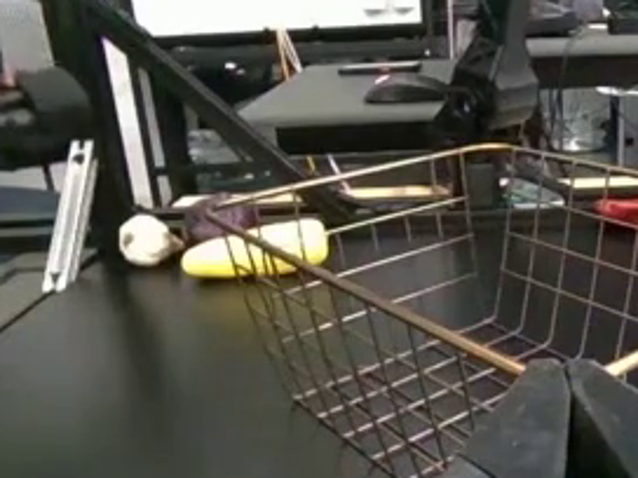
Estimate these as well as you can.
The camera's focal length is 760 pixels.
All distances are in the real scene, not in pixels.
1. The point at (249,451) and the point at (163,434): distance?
About 2.4in.
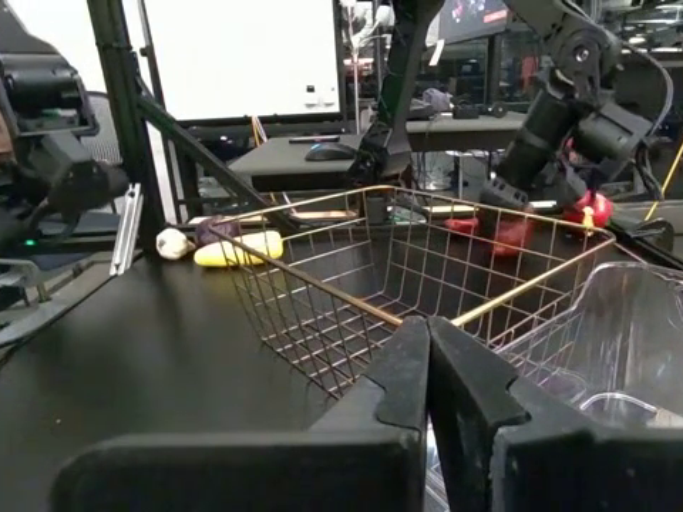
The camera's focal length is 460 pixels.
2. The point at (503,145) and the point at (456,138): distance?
About 4.7in.
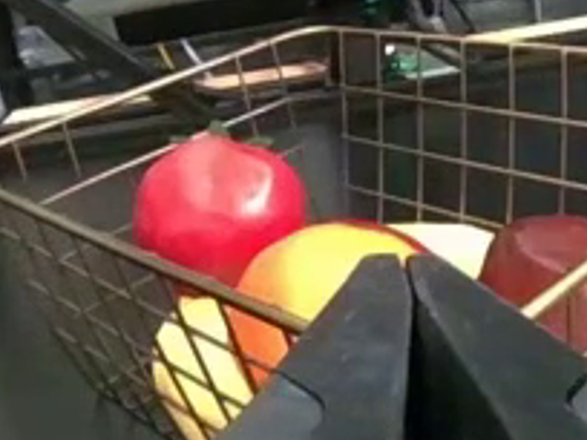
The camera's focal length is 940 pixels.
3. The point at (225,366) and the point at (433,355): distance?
About 9.9in.
